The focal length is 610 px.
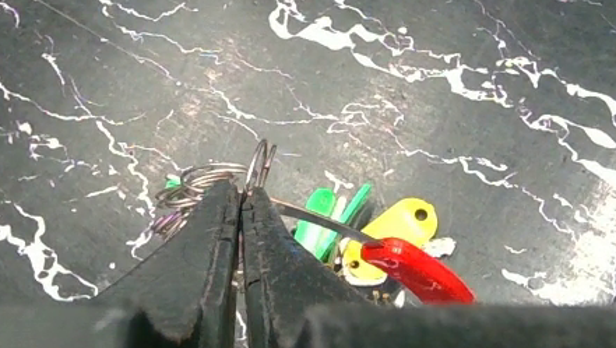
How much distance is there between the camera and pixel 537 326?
0.034m

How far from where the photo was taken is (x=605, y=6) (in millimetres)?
320

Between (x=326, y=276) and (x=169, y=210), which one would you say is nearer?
(x=326, y=276)

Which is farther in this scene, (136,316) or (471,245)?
(471,245)

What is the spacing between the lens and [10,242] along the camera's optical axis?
32.0 cm

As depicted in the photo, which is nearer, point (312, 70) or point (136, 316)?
point (136, 316)

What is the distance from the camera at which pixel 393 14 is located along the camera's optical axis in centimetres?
33.2

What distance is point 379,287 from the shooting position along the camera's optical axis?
11.59 inches

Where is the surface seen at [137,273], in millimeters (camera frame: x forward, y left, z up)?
(86, 24, -14)

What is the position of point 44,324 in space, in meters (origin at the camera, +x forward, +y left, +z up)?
(0.032, 0.014, -0.008)

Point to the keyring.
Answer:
[268, 171]

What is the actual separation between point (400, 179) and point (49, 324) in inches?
11.09

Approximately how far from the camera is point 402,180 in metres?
0.307

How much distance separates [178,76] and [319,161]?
9.6 centimetres

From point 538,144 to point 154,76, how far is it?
20.7cm

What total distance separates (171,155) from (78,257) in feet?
0.237

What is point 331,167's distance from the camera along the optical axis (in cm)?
31.3

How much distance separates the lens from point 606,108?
306mm
